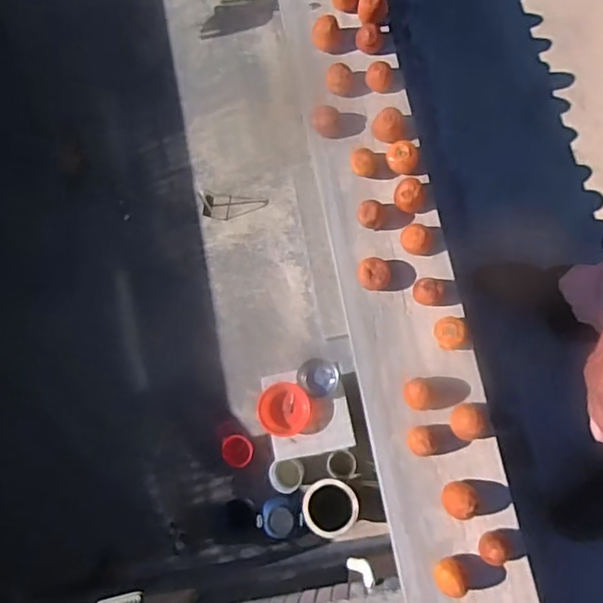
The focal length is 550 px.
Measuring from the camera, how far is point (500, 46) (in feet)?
4.461

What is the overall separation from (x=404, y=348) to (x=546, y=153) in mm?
693

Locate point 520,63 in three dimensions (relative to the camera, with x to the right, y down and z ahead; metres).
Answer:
(0.532, -0.577, 1.353)

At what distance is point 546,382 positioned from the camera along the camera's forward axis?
1203mm

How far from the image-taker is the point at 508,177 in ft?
4.205

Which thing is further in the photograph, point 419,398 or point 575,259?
point 575,259

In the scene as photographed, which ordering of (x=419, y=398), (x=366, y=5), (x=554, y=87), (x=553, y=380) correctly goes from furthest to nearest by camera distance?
(x=554, y=87) → (x=553, y=380) → (x=366, y=5) → (x=419, y=398)

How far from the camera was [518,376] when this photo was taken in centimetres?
120.7

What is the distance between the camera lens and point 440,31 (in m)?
1.369

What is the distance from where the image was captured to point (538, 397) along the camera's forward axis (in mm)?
1198

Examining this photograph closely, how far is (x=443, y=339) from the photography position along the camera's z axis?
873 millimetres

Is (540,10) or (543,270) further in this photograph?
(540,10)

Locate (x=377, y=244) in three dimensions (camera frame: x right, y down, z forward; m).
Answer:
(0.130, -0.098, 0.952)

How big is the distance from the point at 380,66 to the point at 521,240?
1.663ft

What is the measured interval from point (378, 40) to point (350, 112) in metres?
0.134

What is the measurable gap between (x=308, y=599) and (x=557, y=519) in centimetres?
160.7

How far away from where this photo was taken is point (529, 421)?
1187 millimetres

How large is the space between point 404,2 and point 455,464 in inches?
45.06

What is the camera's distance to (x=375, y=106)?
1.023m

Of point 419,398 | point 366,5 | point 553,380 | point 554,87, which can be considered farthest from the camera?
point 554,87

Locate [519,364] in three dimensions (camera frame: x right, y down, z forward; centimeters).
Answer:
(47.6, 13.6, 121.1)

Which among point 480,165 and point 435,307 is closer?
point 435,307

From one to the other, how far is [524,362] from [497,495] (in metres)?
0.431
